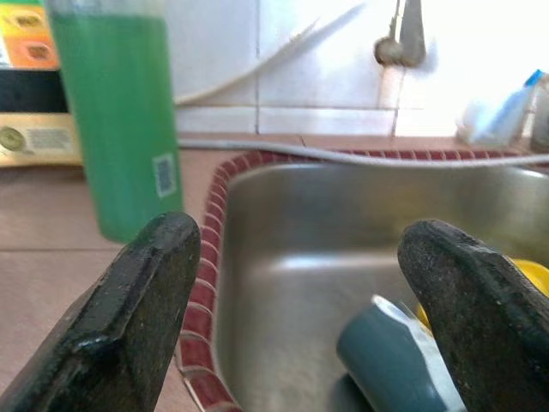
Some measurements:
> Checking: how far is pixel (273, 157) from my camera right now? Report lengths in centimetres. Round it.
41
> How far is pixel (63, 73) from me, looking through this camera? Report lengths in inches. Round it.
7
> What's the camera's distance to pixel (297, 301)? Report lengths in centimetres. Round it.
41
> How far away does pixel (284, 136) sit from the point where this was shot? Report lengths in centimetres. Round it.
47
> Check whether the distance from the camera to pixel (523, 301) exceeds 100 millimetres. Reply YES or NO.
NO
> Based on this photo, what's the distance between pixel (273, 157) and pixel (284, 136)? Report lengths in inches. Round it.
3
